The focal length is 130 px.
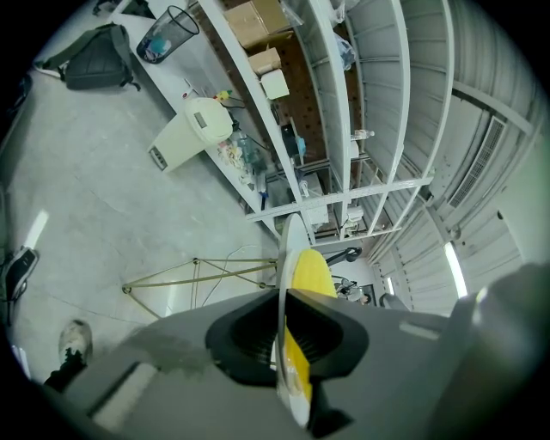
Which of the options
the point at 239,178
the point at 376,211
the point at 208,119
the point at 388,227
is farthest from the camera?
the point at 388,227

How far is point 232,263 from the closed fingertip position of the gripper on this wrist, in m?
0.95

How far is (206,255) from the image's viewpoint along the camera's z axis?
0.75m

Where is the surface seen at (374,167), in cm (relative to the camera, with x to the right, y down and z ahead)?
(104.5, -61.7, 116.1)

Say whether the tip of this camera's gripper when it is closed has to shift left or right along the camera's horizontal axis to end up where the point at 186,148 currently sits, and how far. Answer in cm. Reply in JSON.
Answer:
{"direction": "left", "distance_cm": 40.0}

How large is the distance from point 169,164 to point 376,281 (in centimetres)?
565.0

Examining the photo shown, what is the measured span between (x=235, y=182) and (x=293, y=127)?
0.58 metres

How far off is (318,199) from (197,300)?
114.1cm

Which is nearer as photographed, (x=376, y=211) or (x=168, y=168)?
(x=168, y=168)

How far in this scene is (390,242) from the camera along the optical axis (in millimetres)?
2553

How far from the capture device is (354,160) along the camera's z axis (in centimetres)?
129.5

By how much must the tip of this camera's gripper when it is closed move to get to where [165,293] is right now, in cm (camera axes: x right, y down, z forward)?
(-52.8, 27.0, 33.4)

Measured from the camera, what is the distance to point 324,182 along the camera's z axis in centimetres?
160.3

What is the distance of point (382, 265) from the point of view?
3.65 meters

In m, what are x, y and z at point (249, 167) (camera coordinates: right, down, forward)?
(-0.262, -0.520, 1.123)

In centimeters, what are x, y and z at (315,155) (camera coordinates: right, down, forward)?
(43.2, -78.0, 136.5)

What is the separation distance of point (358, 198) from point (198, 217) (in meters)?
2.07

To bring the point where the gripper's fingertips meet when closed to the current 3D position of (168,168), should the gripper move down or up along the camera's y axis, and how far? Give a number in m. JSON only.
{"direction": "up", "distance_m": 0.341}

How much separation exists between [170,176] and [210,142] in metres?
0.36

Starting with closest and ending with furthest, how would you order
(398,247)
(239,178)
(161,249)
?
(161,249)
(239,178)
(398,247)

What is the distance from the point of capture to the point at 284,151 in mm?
779

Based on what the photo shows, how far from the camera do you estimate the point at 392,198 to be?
1.44 metres

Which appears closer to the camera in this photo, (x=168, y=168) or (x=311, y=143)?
(x=168, y=168)

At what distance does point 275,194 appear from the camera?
1771 mm

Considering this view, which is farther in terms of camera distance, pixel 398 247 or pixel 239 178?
pixel 398 247

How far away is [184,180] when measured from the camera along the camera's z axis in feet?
2.21

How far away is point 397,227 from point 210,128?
2.32 meters
